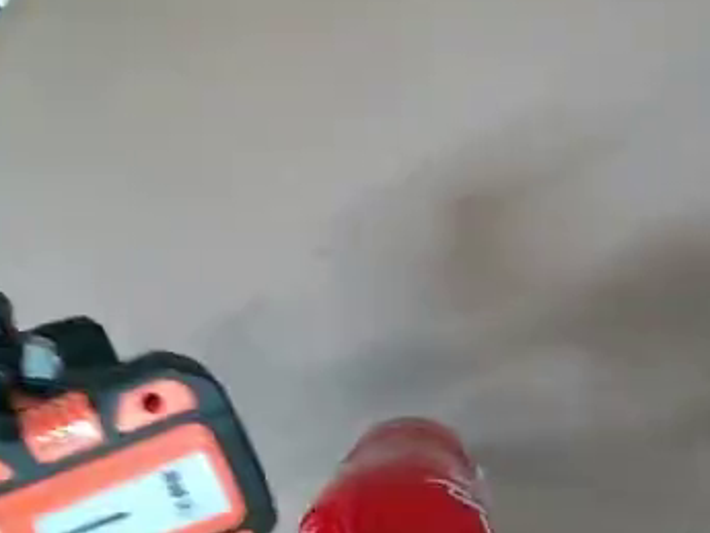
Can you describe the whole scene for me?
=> The view is blurry and mostly filled by a plain greyish surface with some darker, shadowy patches. An orange and black device with a white label sits at the lower left, and a shiny red rounded object with white markings pokes in at the bottom.
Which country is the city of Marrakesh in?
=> Morocco
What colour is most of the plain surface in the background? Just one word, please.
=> Grey
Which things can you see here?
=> There is a rounded red object with white markings and an orange and black device with a white label, in front of a plain blurry surface.
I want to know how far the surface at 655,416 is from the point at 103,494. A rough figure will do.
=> 25 centimetres
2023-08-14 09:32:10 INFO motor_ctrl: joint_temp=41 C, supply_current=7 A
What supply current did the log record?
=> The log recorded a supply current of 7 A.
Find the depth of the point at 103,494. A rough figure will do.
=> 24 centimetres
